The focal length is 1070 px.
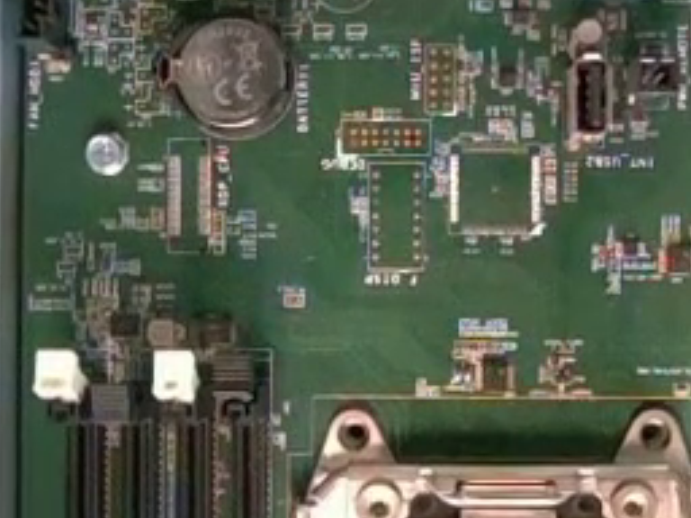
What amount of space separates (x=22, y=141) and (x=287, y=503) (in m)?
0.084

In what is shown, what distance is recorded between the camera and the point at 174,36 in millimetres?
206

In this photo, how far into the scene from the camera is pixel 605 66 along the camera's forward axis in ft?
0.598

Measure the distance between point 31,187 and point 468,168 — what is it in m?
0.082

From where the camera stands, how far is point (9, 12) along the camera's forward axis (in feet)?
0.671

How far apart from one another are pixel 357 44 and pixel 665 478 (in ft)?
0.322

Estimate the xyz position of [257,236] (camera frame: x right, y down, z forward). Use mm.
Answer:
(-16, -4, 203)

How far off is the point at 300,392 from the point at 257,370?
0.044 ft

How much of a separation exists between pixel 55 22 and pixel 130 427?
0.075 metres

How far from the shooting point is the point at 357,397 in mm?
199

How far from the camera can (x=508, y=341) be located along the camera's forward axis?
0.196 metres

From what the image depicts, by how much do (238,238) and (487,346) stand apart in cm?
5.0

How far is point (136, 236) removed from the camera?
8.08 inches

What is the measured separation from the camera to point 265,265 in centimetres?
20.2

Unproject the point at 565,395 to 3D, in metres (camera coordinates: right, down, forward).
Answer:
(0.041, 0.025, 0.195)

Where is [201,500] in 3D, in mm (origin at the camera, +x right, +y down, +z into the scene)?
(-26, 44, 198)

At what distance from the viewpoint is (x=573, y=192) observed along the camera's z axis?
19.6 cm

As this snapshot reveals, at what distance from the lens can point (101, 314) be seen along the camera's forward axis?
205 millimetres
